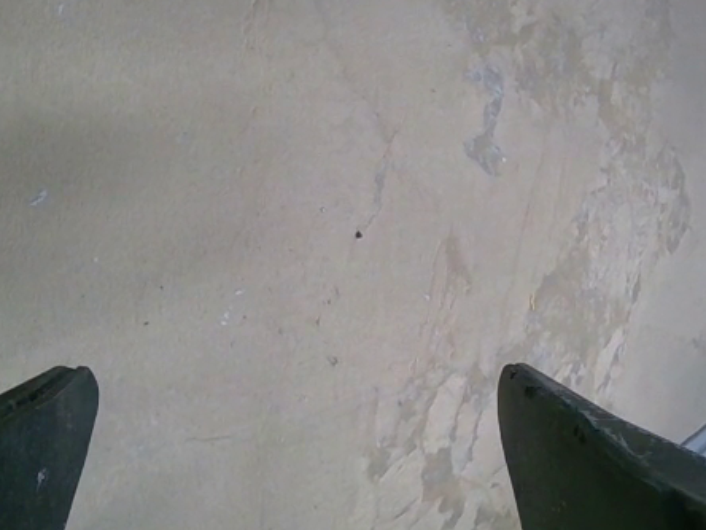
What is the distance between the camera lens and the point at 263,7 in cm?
26.2

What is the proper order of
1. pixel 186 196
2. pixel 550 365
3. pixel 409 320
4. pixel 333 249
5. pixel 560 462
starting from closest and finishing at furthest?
1. pixel 560 462
2. pixel 186 196
3. pixel 333 249
4. pixel 409 320
5. pixel 550 365

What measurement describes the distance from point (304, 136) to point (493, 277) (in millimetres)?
150

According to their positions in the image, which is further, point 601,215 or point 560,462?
point 601,215

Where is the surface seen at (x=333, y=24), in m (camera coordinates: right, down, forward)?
(-0.009, -0.101, 0.288)

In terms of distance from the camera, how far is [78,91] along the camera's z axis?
0.214m

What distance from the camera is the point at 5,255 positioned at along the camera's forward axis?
0.201 m

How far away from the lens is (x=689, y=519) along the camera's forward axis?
7.2 centimetres

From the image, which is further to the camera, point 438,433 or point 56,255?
point 438,433

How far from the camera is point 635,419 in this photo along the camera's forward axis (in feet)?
1.689

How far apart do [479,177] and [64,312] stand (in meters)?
0.226

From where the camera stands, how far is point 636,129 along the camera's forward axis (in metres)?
0.492

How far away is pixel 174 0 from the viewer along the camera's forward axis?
0.236m

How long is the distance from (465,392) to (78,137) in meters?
0.235

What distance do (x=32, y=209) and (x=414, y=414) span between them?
0.204m

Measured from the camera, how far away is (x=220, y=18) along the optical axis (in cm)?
24.9

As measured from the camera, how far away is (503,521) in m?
0.397

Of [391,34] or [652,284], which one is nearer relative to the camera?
[391,34]

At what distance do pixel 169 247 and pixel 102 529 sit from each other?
0.322 ft

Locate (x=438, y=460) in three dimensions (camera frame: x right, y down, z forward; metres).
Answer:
(0.043, 0.100, 0.351)

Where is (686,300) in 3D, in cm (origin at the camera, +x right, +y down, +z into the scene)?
(27.3, 2.9, 57.1)

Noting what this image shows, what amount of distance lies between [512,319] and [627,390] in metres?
0.165

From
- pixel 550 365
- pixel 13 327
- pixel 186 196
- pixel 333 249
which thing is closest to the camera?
pixel 13 327
